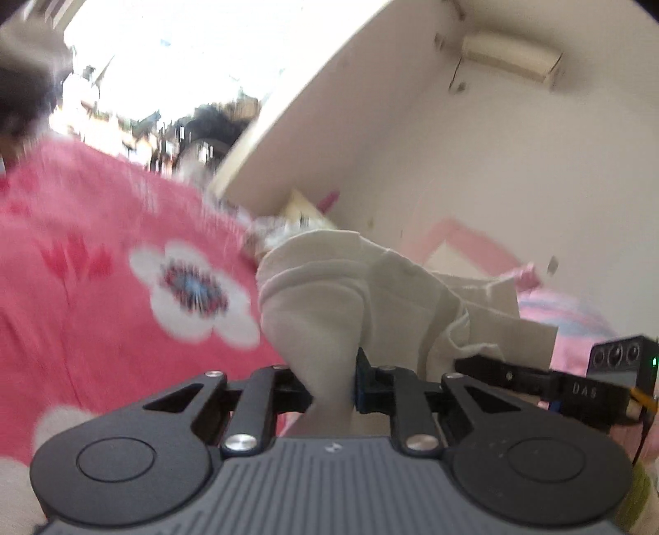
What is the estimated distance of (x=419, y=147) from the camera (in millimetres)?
1904

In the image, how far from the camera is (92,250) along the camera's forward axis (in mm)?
332

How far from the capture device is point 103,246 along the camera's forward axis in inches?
14.10

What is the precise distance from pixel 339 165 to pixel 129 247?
6.033 feet

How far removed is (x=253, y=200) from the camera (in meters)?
1.87

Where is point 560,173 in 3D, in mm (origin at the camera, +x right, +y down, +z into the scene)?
(1291, -621, 1315)

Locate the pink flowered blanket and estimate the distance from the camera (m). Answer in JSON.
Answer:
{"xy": [103, 255], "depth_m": 0.344}

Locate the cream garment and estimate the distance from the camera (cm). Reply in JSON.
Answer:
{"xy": [354, 288], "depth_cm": 11.8}

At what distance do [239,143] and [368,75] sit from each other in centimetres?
98.6

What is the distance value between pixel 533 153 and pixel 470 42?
113.4 cm

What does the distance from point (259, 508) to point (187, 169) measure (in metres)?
2.05

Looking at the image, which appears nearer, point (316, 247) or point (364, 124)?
point (316, 247)

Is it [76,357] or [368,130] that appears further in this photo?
[368,130]

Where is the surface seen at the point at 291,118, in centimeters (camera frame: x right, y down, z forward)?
(-25.7, -100.1, 168.3)

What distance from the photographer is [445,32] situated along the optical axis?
169.6cm

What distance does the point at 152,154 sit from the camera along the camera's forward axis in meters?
1.80

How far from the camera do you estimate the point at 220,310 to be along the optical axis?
46.0 centimetres

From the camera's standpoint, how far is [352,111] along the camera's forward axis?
72.44 inches

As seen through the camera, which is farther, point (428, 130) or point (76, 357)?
point (428, 130)
